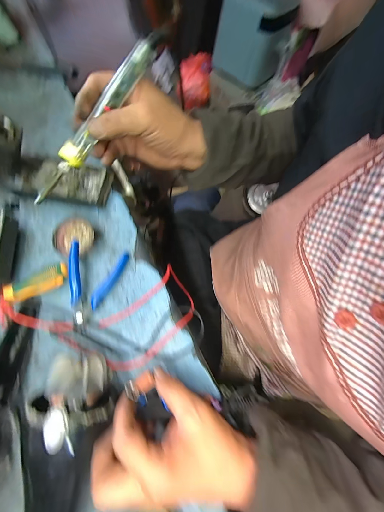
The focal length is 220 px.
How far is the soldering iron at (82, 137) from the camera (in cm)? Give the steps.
Edges: (163, 28), (37, 204)
Physical size parallel to the image plane ≈ 24.0 cm
Apparent size = √((163 − 37)² + (204 − 28)²) = 216 px
Distance from the camera = focal length × physical size / apparent size = 220 × 24.0 / 216 = 24.4 cm
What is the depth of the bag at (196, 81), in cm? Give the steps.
Edges: (194, 54), (191, 109)
Physical size parallel to the image plane ≈ 34.4 cm
Apparent size = √((194 − 191)² + (109 − 54)²) = 55 px
Distance from the camera = focal length × physical size / apparent size = 220 × 34.4 / 55 = 137.6 cm
